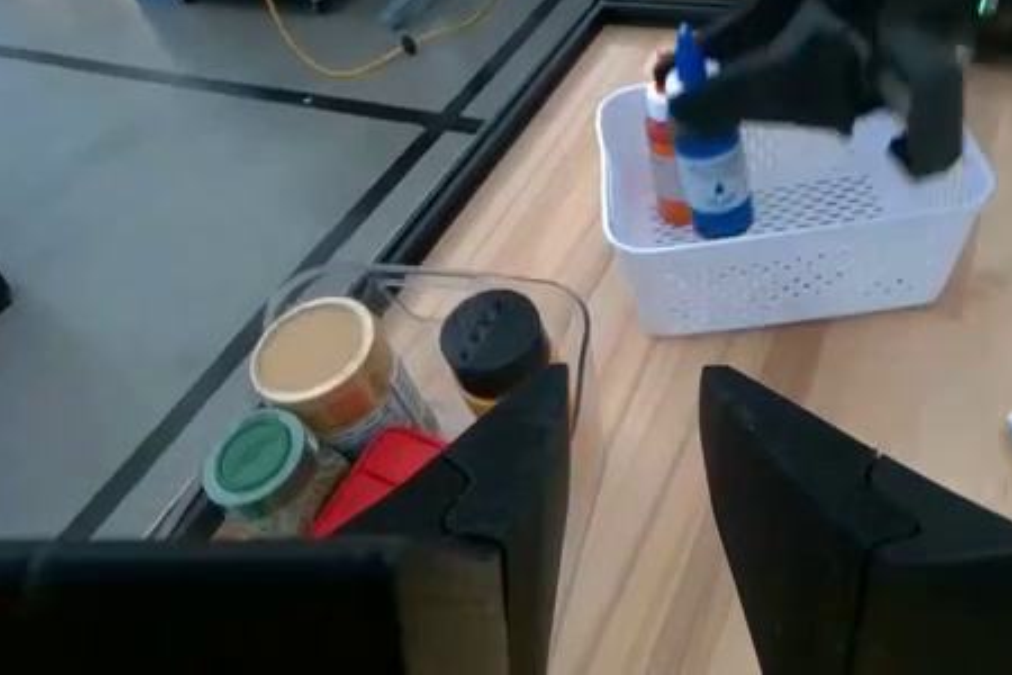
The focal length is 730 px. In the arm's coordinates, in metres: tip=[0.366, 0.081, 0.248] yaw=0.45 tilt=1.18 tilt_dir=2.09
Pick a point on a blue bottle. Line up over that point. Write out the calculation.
Blue bottle: pixel (709, 149)
Spot straight below the gripper: below the picture
Gap right in the picture ≈ 0.038 m
Gap up in the picture ≈ 0.242 m
Picture right, in the arm's axes = (cos(yaw), sin(yaw)) = (cos(0.45), sin(0.45)) = (0.900, 0.435)
Picture up, in the arm's axes = (-sin(yaw), cos(yaw)) = (-0.435, 0.900)
Move = gap right × picture right + gap up × picture up = 0.038 × (0.900, 0.435) + 0.242 × (-0.435, 0.900) = (-0.071, 0.234) m
Target = tip + move = (0.366, 0.081) + (-0.071, 0.234) = (0.295, 0.315) m
Length of the move = √((-0.071)² + 0.234²) = 0.245 m
Lined up to begin with (within 0.02 m)? 0.245 ≥ 0.02, so no
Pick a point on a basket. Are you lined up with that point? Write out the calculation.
Basket: pixel (848, 248)
Spot straight below the gripper: below the picture
Gap right in the picture ≈ 0.100 m
Gap up in the picture ≈ 0.208 m
Picture right, in the arm's axes = (cos(yaw), sin(yaw)) = (cos(0.45), sin(0.45)) = (0.900, 0.435)
Picture up, in the arm's axes = (-sin(yaw), cos(yaw)) = (-0.435, 0.900)
Move = gap right × picture right + gap up × picture up = 0.100 × (0.900, 0.435) + 0.208 × (-0.435, 0.900) = (0.000, 0.231) m
Target = tip + move = (0.366, 0.081) + (0.000, 0.231) = (0.366, 0.312) m
Length of the move = √(0.000² + 0.231²) = 0.231 m
Lined up (within 0.02 m)? 0.231 ≥ 0.02, so no
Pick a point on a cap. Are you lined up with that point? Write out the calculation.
Cap: pixel (493, 336)
Spot straight below the gripper: below the picture
Gap right in the picture ≈ -0.067 m
Gap up in the picture ≈ 0.140 m
Picture right, in the arm's axes = (cos(yaw), sin(yaw)) = (cos(0.45), sin(0.45)) = (0.900, 0.435)
Picture up, in the arm's axes = (-sin(yaw), cos(yaw)) = (-0.435, 0.900)
Move = gap right × picture right + gap up × picture up = -0.067 × (0.900, 0.435) + 0.140 × (-0.435, 0.900) = (-0.121, 0.097) m
Target = tip + move = (0.366, 0.081) + (-0.121, 0.097) = (0.245, 0.178) m
Length of the move = √((-0.121)² + 0.097²) = 0.155 m
Lined up (within 0.02 m)? 0.155 ≥ 0.02, so no
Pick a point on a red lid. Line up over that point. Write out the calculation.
Red lid: pixel (403, 448)
Spot straight below the gripper: below the picture
Gap right in the picture ≈ -0.112 m
Gap up in the picture ≈ 0.112 m
Picture right, in the arm's axes = (cos(yaw), sin(yaw)) = (cos(0.45), sin(0.45)) = (0.900, 0.435)
Picture up, in the arm's axes = (-sin(yaw), cos(yaw)) = (-0.435, 0.900)
Move = gap right × picture right + gap up × picture up = -0.112 × (0.900, 0.435) + 0.112 × (-0.435, 0.900) = (-0.150, 0.052) m
Target = tip + move = (0.366, 0.081) + (-0.150, 0.052) = (0.216, 0.133) m
Length of the move = √((-0.150)² + 0.052²) = 0.159 m
Lined up to begin with (within 0.02 m)? 0.159 ≥ 0.02, so no
